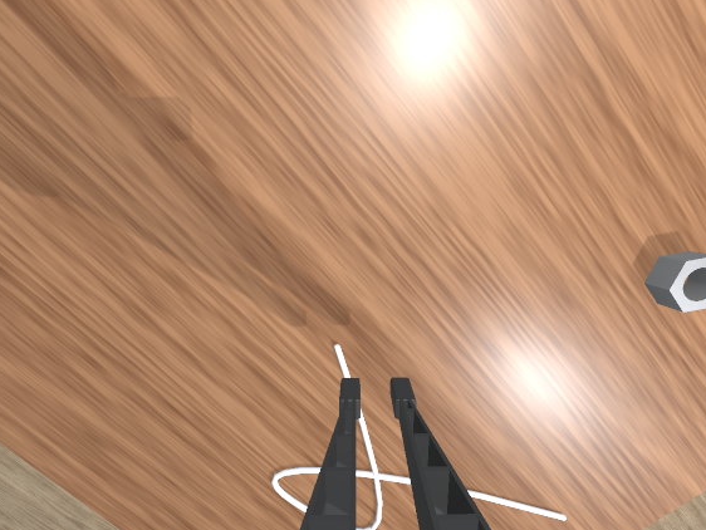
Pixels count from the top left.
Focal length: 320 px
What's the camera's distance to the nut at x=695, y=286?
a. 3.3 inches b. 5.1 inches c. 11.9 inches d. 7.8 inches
d.
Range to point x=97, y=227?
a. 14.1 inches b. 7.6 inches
b.
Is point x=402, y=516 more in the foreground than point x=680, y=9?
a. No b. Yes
a.
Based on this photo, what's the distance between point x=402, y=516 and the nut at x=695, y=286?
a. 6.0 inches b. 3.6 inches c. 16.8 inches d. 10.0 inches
d.
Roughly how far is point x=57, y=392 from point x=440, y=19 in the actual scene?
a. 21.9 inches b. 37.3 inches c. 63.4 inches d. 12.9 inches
d.
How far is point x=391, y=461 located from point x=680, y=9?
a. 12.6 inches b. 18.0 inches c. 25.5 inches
a.
